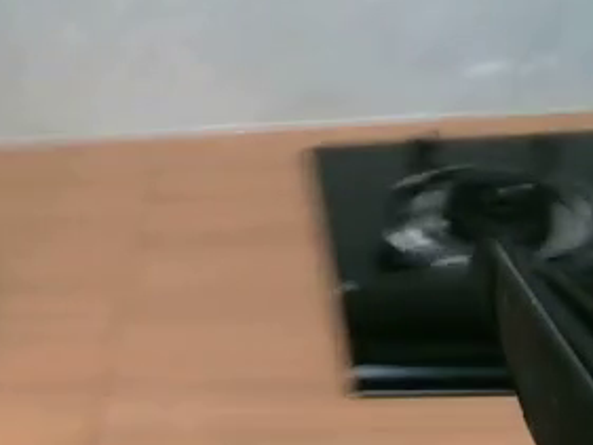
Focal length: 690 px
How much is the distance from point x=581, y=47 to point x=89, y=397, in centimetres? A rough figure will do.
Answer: 78cm
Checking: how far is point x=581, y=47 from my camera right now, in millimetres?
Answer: 968mm
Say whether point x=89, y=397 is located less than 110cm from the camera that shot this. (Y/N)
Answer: Y
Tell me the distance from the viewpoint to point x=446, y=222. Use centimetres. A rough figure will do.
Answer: 72cm
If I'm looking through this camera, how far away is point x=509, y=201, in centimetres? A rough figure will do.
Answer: 72cm
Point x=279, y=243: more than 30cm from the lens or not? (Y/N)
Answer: Y
